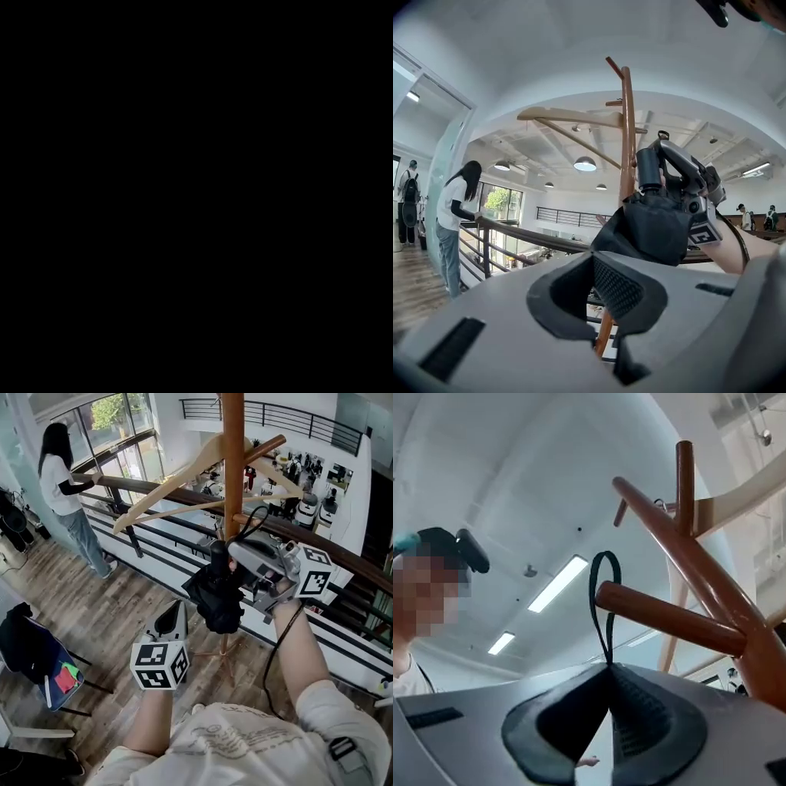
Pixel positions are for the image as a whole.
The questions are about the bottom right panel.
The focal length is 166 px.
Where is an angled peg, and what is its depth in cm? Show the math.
Location: (675, 622)
Edges: (666, 633), (676, 606)
Span in pixels = √((676 - 666)² + (633 - 606)²) = 29 px
Physical span ≈ 1.6 cm
Depth = focal length · physical span / span in pixels = 166 · 1.6 / 29 = 9.2 cm
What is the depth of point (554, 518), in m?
2.419
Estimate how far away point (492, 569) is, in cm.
280.6
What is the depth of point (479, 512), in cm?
211.3
